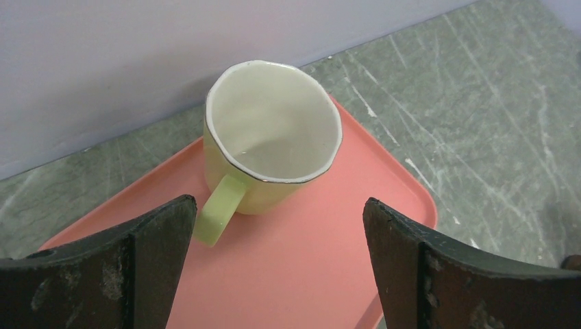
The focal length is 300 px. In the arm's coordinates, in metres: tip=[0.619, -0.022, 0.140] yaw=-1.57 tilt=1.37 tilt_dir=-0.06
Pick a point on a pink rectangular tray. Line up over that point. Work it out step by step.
Pink rectangular tray: at (283, 275)
Where the gripper would land: (247, 247)
Offset right in the image ≈ 0.032 m
Offset up in the image ≈ -0.021 m
Image right, in the arm's axes = (cos(yaw), sin(yaw)) = (cos(-1.57), sin(-1.57)) = (0.001, -1.000)
Image up, in the arm's axes = (-sin(yaw), cos(yaw)) = (1.000, 0.001)
Move = offset right × image right + offset up × image up = 0.032 × (0.001, -1.000) + (-0.021) × (1.000, 0.001) = (-0.021, -0.032) m
New position = tip + move = (0.619, -0.022) + (-0.021, -0.032) = (0.598, -0.054) m
Distance to move = √((-0.021)² + (-0.032)²) = 0.038 m
Lined up to begin with (within 0.02 m)? 0.038 ≥ 0.02, so no
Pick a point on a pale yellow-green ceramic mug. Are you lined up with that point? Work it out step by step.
Pale yellow-green ceramic mug: at (297, 129)
Where the gripper would land: (247, 247)
Offset right in the image ≈ 0.022 m
Offset up in the image ≈ 0.071 m
Image right, in the arm's axes = (cos(yaw), sin(yaw)) = (cos(-1.57), sin(-1.57)) = (0.001, -1.000)
Image up, in the arm's axes = (-sin(yaw), cos(yaw)) = (1.000, 0.001)
Move = offset right × image right + offset up × image up = 0.022 × (0.001, -1.000) + 0.071 × (1.000, 0.001) = (0.071, -0.022) m
New position = tip + move = (0.619, -0.022) + (0.071, -0.022) = (0.690, -0.044) m
Distance to move = √(0.071² + (-0.022)²) = 0.074 m
Lined up (within 0.02 m)? 0.074 ≥ 0.02, so no
